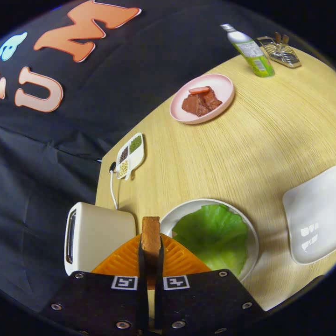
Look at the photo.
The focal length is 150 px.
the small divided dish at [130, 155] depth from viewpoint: 51.0 cm
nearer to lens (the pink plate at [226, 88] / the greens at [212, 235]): The greens
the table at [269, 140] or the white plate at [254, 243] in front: The white plate
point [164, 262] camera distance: 8.7 cm
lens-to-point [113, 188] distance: 53.9 cm
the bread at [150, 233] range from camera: 11.7 cm
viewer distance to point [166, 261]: 8.8 cm
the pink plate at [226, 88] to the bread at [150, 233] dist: 40.3 cm
